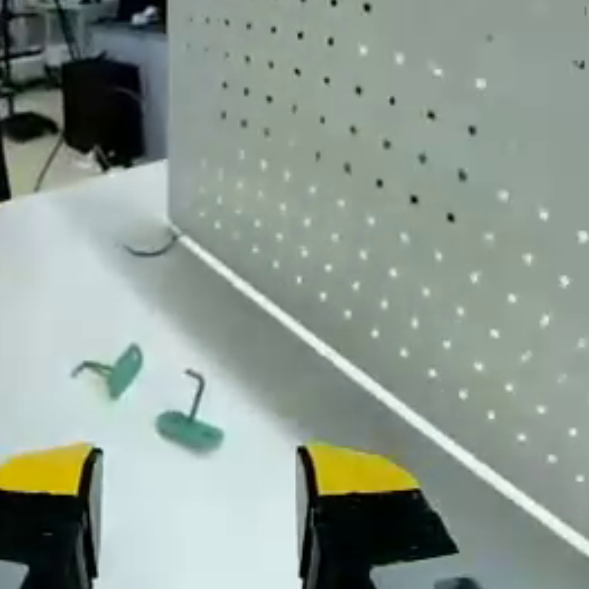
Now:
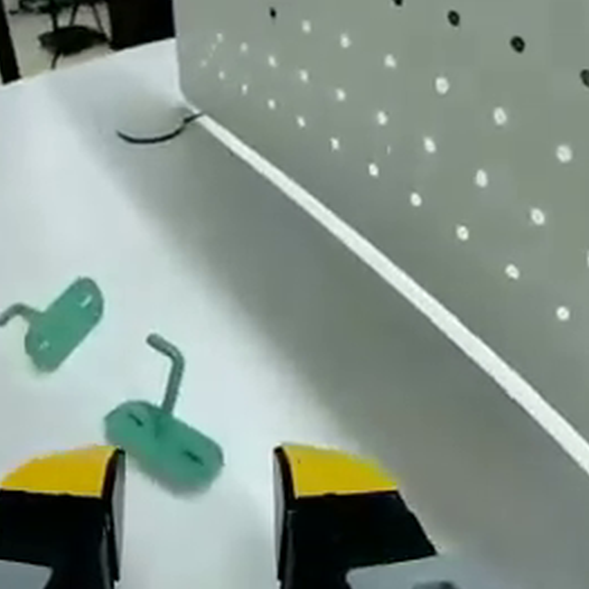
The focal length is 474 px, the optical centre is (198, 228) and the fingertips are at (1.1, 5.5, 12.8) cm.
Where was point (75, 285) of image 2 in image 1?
[129, 348]
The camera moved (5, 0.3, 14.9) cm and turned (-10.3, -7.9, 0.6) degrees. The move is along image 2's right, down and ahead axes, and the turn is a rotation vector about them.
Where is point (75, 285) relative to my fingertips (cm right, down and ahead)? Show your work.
Match in image 1: (129, 348)
Lens distortion: small
With the camera's turn undone = (129, 348) rotated by (10.3, 7.9, -0.6) degrees = (197, 260)
Parallax in x = 197 - 75 = 122 px
Pixels from centre = 197 - 198 = -1 px
Depth = (focal length × move right - pixels from centre × move ahead) / parallax = (474 × 5 - (-1) × 14.9) / 122 = (2370 - (-14.9)) / 122 = 2384.9 / 122 = 19.5 cm
Right of the camera ≈ -5.2 cm
Down from the camera ≈ 2.4 cm
From the fingertips = (right, down, depth) - fingertips = (-5.2, 2.4, 19.5) - (1.1, 5.5, 12.8) = (-6.3, -3.1, 6.7) cm
Would closing now pinch that exact spot? no
